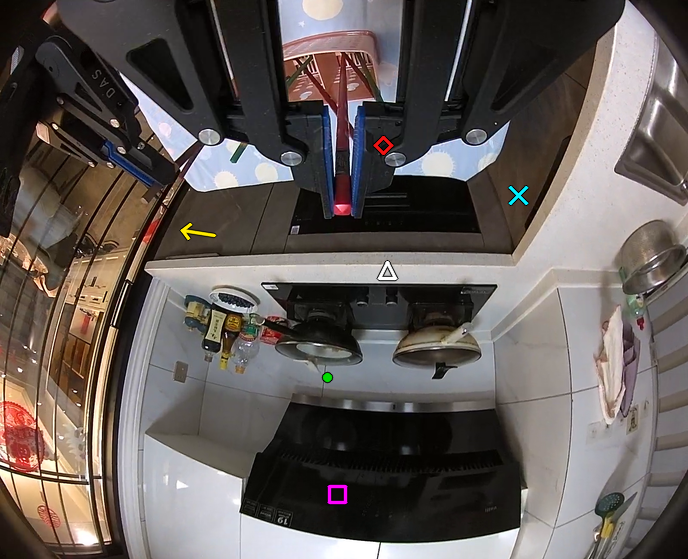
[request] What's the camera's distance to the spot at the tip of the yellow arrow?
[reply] approximately 93.6 cm
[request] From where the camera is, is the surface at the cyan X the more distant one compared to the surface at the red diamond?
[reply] yes
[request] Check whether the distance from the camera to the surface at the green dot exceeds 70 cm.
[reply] yes
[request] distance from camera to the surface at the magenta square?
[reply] approximately 60.5 cm
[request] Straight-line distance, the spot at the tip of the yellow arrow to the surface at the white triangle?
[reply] approximately 83.8 cm
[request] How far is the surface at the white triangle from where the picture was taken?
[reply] approximately 70.7 cm
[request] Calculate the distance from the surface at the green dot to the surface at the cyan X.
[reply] approximately 103.7 cm
